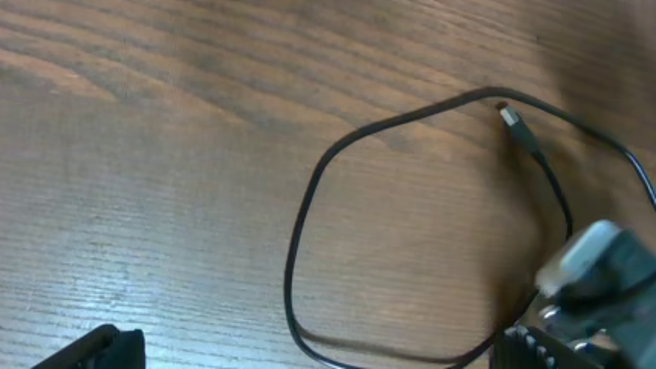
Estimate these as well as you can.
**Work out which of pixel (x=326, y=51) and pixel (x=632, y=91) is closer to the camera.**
Pixel (x=326, y=51).

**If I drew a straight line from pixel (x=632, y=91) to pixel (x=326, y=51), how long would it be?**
0.23 m.

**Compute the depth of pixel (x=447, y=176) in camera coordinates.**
0.32 m.

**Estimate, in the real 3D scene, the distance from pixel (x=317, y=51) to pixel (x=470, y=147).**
0.12 m.

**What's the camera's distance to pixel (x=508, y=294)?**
0.34 m.

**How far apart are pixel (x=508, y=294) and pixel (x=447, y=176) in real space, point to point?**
0.09 m.

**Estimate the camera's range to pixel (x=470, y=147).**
0.33 m.

